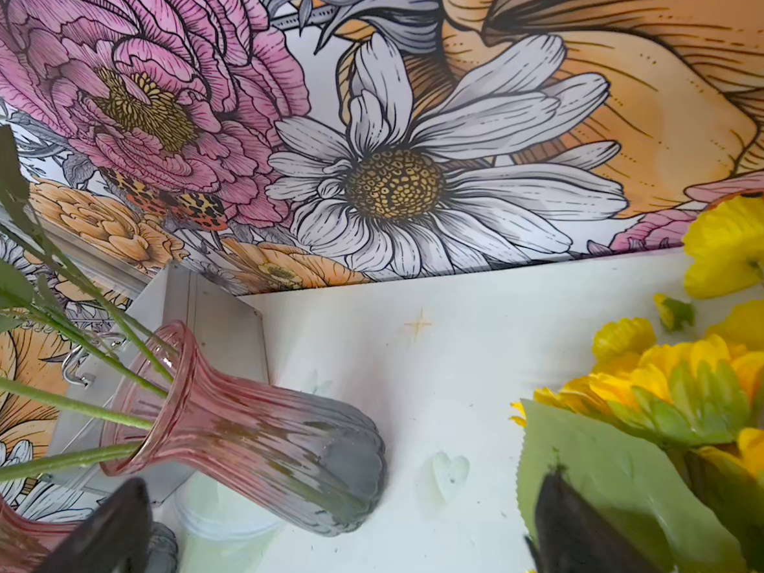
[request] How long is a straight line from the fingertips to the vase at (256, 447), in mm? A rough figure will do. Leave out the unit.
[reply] 245
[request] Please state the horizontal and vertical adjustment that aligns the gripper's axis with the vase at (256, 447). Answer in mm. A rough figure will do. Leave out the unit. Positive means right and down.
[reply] -63, 176
